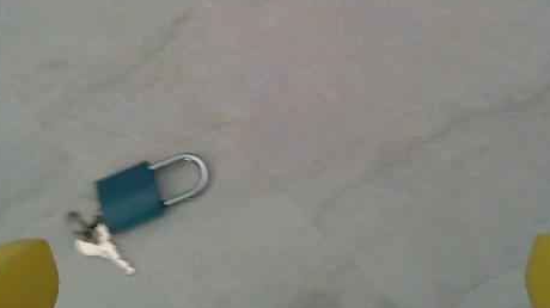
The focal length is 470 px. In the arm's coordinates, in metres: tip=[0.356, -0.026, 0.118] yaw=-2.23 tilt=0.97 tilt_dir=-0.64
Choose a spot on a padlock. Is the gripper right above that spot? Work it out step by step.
Padlock: at (133, 194)
Spot straight below the gripper: (296, 303)
Gap right in the picture ≈ -0.069 m
Gap up in the picture ≈ 0.042 m
Picture right, in the arm's axes = (cos(yaw), sin(yaw)) = (cos(-2.23), sin(-2.23)) = (-0.612, -0.790)
Picture up, in the arm's axes = (-sin(yaw), cos(yaw)) = (0.790, -0.612)
Move = gap right · picture right + gap up · picture up = -0.069 · (-0.612, -0.790) + 0.042 · (0.790, -0.612) = (0.075, 0.029) m
Goal = tip + move = (0.356, -0.026) + (0.075, 0.029) = (0.431, 0.003) m
Distance to move = √(0.075² + 0.029²) = 0.080 m
Lined up (within 0.02 m)? 0.080 ≥ 0.02, so no
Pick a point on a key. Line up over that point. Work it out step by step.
Key: at (97, 244)
Spot straight below the gripper: (296, 303)
Gap right in the picture ≈ -0.085 m
Gap up in the picture ≈ 0.023 m
Picture right, in the arm's axes = (cos(yaw), sin(yaw)) = (cos(-2.23), sin(-2.23)) = (-0.612, -0.790)
Picture up, in the arm's axes = (-sin(yaw), cos(yaw)) = (0.790, -0.612)
Move = gap right · picture right + gap up · picture up = -0.085 · (-0.612, -0.790) + 0.023 · (0.790, -0.612) = (0.070, 0.053) m
Goal = tip + move = (0.356, -0.026) + (0.070, 0.053) = (0.426, 0.027) m
Distance to move = √(0.070² + 0.053²) = 0.088 m
Lined up to begin with (within 0.02 m)? 0.088 ≥ 0.02, so no
